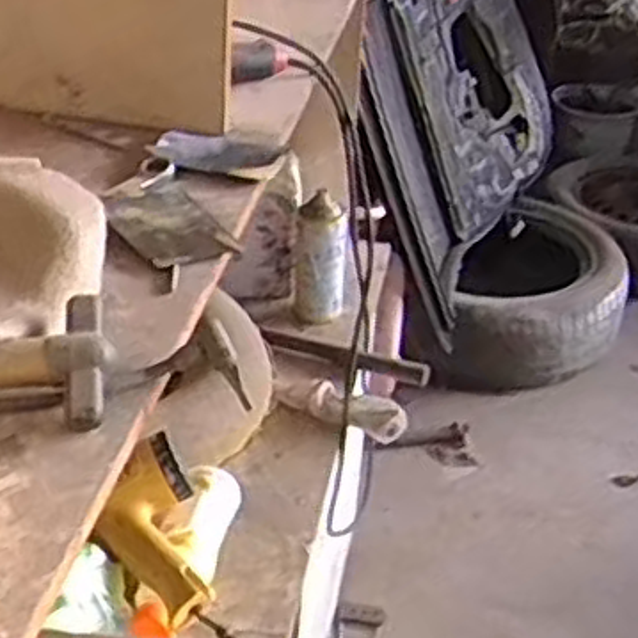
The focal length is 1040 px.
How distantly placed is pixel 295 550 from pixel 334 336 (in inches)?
15.64

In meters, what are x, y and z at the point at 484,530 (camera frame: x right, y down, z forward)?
(0.321, 0.416, 2.075)

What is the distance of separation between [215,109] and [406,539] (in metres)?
1.32

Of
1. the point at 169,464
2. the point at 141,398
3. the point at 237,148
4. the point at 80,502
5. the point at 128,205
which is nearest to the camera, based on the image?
the point at 80,502

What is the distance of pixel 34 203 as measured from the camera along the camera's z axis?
0.65m

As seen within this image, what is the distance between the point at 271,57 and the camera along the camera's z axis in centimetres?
101.2

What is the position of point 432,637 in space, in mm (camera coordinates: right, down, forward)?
(188, 534, 1763)

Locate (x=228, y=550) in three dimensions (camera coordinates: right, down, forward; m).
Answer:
(-0.093, 0.235, 1.053)

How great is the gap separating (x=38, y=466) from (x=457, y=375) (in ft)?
5.68

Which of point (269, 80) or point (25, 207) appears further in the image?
point (269, 80)

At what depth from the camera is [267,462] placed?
1.16 m

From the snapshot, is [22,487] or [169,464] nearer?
[22,487]

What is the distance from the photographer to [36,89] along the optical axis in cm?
92.6

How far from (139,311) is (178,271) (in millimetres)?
49

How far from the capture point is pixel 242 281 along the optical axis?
1.46 m

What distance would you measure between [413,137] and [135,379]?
178.3 centimetres

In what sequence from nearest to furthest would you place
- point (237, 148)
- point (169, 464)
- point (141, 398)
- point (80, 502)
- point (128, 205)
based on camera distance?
point (80, 502) → point (141, 398) → point (128, 205) → point (237, 148) → point (169, 464)

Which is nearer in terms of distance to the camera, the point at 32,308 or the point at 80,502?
the point at 80,502

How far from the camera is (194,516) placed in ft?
3.30

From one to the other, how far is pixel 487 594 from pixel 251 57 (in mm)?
1256

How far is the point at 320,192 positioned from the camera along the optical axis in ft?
4.37

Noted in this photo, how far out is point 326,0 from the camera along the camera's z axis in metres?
1.21

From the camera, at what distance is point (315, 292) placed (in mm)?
1394
